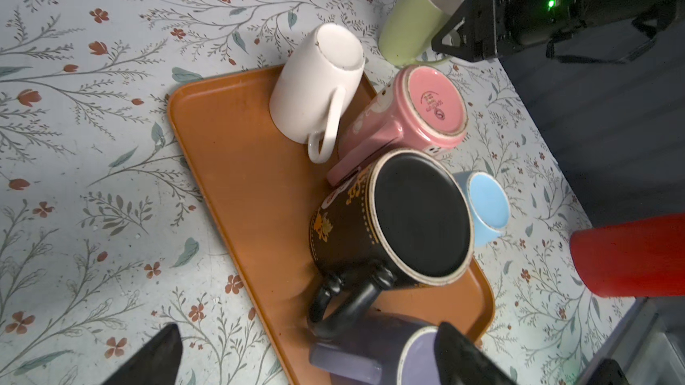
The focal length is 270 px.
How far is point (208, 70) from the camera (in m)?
0.31
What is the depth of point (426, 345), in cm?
20.1
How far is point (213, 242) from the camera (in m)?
0.25
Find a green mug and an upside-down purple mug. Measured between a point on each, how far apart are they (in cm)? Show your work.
Green mug: pixel (414, 21), depth ≈ 37.3 cm
Upside-down purple mug: pixel (414, 377), depth ≈ 19.0 cm
Difference in the image plane ≈ 34.3 cm
Depth difference = 37.3 − 19.0 = 18.3 cm
Total distance = √(difference in the image plane² + depth difference²) = √(34.3² + 18.3²) = 38.9 cm
